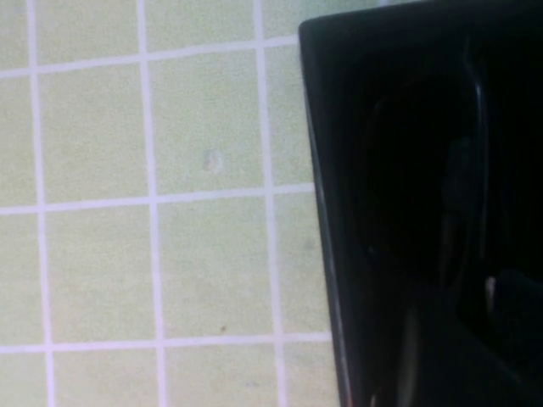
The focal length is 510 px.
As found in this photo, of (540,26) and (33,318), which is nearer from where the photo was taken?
(540,26)

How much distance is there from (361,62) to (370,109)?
0.041 ft

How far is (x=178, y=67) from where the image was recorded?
0.552ft

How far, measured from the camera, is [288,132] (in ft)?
0.534

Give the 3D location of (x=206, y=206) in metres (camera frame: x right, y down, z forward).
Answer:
(-0.021, -0.003, 0.166)

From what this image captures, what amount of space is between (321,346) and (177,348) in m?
0.046

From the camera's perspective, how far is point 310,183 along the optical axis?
0.162 metres

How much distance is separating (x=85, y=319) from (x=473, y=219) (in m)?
0.124

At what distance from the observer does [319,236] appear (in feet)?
0.529

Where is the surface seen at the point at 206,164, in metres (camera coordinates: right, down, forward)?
(-0.021, -0.016, 0.166)

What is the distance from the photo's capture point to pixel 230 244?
0.542ft

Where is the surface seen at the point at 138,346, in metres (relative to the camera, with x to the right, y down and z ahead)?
(-0.043, 0.043, 0.169)

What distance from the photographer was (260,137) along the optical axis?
0.164 m

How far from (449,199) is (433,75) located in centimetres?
3.3

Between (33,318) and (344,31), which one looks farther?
(33,318)

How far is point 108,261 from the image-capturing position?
0.560ft

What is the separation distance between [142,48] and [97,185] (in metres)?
0.047

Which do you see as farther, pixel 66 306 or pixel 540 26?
pixel 66 306

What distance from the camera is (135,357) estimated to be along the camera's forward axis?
0.555 feet

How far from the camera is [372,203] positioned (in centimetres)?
13.9

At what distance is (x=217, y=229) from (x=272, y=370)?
0.157 ft
